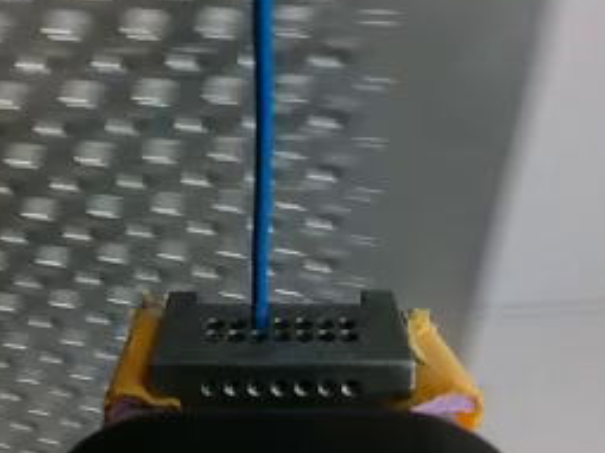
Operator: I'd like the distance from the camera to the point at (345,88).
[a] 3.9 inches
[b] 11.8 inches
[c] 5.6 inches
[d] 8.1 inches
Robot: [d]
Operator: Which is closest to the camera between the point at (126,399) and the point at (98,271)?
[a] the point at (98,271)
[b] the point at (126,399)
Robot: [b]
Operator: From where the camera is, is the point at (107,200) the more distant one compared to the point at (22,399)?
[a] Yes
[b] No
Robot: [b]
